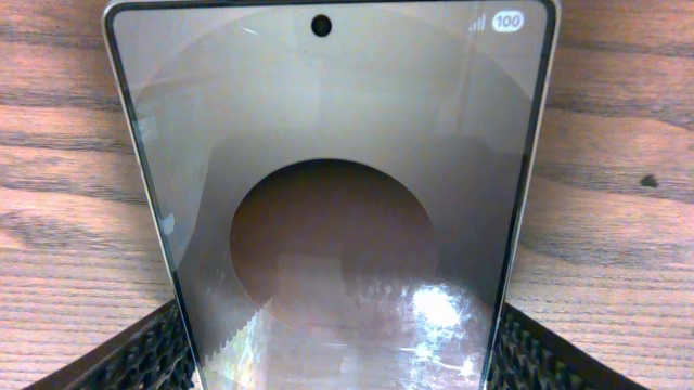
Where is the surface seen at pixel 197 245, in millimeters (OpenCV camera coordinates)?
(-34, 11, 77)

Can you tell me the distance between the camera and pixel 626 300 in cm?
9.3

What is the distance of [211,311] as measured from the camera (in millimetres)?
84

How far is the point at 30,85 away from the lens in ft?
0.245

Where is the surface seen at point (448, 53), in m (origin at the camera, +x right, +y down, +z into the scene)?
(0.017, -0.025, 0.062)

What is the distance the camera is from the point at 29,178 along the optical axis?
83 millimetres

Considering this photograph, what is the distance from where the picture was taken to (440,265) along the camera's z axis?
0.079 m

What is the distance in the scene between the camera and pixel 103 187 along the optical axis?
84 mm

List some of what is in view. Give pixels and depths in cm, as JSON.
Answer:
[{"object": "glossy flat phone", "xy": [326, 206], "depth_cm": 7.3}]

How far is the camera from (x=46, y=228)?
0.291 feet

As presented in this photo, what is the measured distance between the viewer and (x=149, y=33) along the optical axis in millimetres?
61

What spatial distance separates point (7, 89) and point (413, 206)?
91 mm

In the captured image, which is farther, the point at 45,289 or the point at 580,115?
the point at 45,289

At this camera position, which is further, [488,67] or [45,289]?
[45,289]

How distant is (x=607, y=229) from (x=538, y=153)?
2.8 centimetres

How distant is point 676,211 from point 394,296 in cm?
7.0

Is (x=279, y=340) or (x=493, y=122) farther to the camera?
(x=279, y=340)

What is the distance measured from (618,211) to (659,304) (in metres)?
0.034
